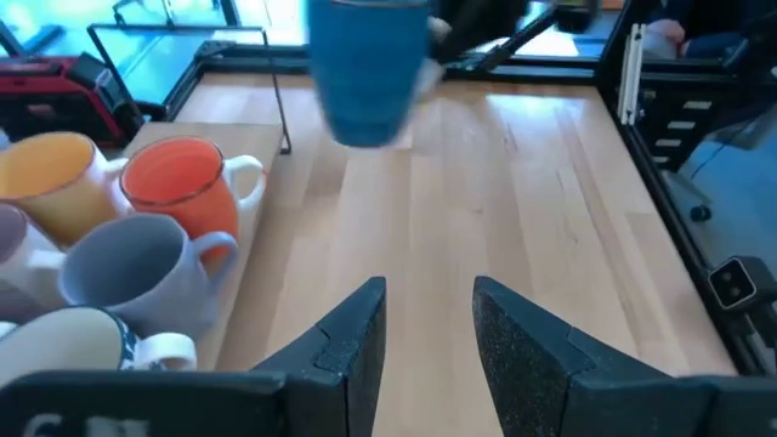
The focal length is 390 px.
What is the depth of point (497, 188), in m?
0.541
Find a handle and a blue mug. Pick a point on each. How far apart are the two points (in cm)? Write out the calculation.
Handle: pixel (165, 346), depth ≈ 25.3 cm
Blue mug: pixel (368, 32), depth ≈ 23.5 cm
Gap in the image plane ≈ 23.6 cm
Depth gap = 25.3 − 23.5 = 1.8 cm
Distance = √(gap in the image plane² + depth gap²) = √(23.6² + 1.8²) = 23.7 cm
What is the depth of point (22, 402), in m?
0.035
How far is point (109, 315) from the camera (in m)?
0.252
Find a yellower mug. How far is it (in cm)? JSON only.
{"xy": [57, 174], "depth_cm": 36.3}
